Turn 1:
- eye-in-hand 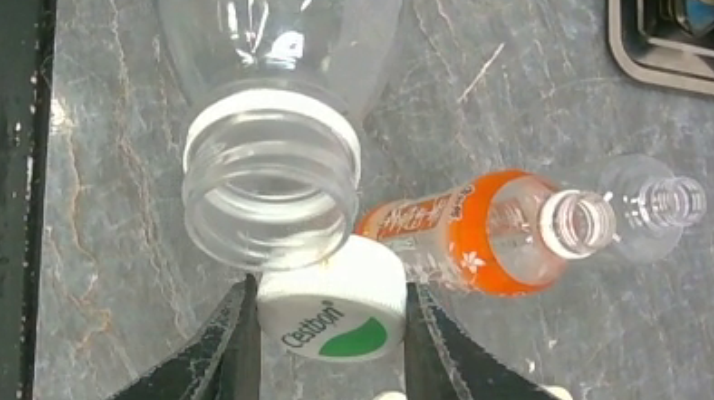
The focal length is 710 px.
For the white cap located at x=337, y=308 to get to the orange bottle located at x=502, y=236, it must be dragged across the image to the right.
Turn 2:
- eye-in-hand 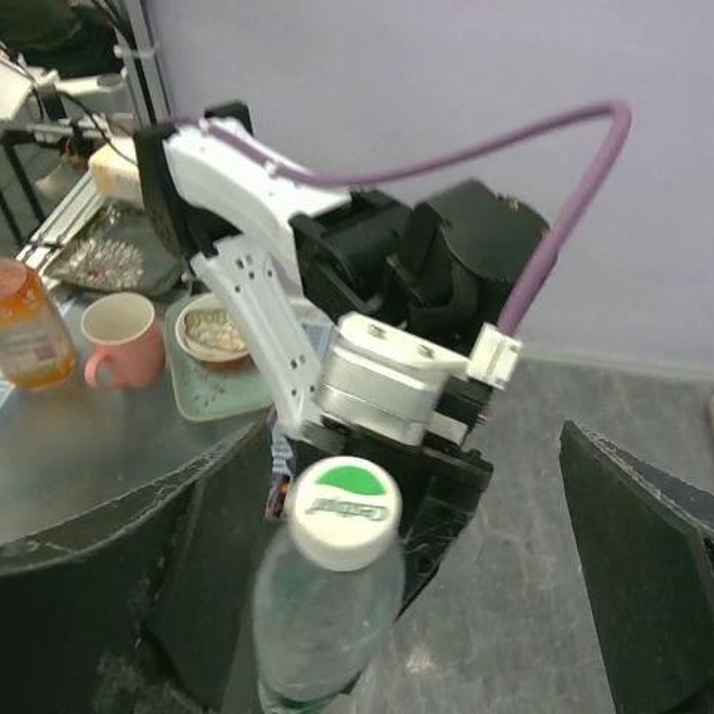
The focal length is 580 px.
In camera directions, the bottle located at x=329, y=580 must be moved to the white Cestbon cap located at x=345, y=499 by 0.6 cm right, 2.7 cm up and 0.5 cm back.
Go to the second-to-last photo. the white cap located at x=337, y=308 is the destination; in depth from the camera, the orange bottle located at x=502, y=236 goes closer
